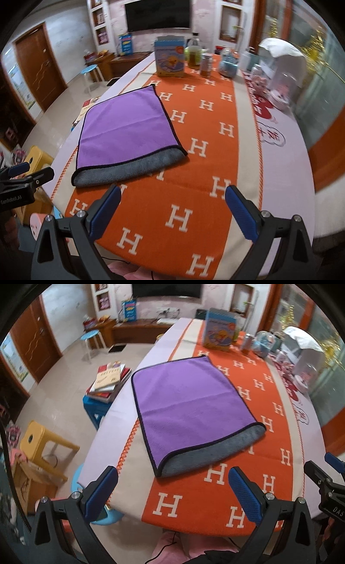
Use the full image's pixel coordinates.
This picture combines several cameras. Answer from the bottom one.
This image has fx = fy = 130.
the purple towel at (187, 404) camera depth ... 326 mm
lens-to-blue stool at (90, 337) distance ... 1269 mm
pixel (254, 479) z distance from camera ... 244 mm
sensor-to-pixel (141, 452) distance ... 270 mm
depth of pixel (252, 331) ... 1254 mm
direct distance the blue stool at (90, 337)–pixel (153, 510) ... 2125 mm
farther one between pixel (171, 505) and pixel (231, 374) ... Pixel (231, 374)
